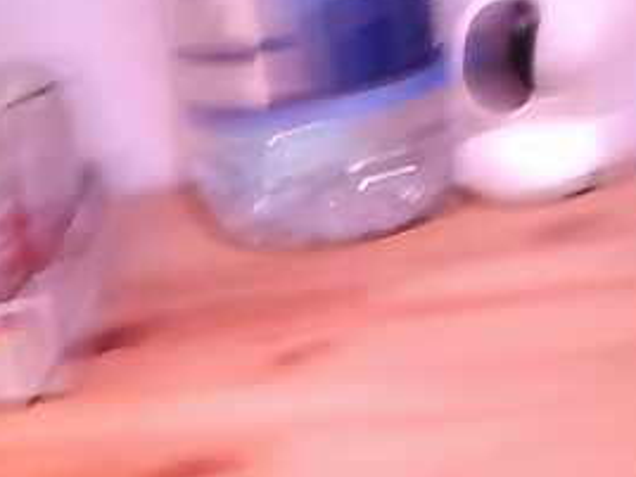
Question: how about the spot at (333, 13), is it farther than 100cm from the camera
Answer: No.

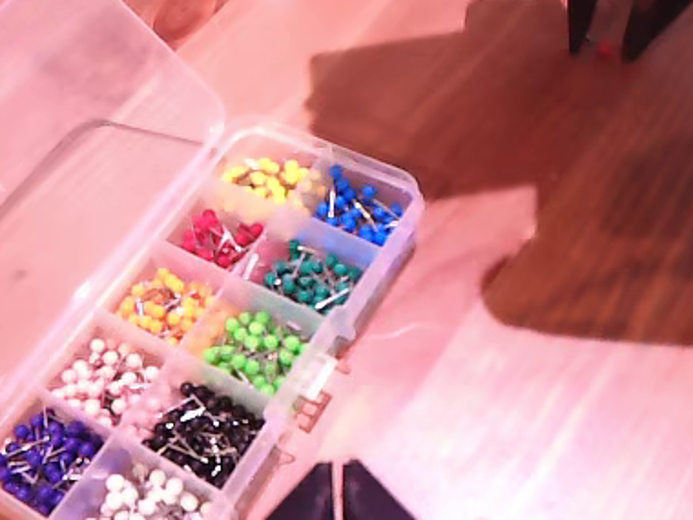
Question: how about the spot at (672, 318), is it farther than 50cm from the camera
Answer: No.

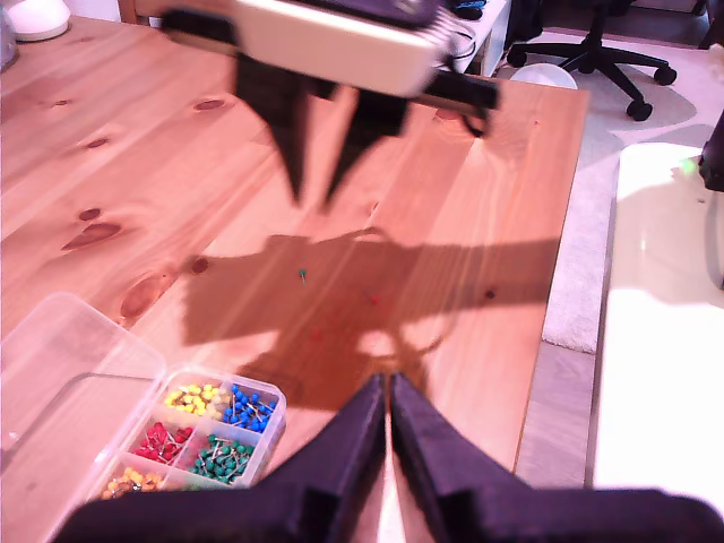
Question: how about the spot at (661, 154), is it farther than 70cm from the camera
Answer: No.

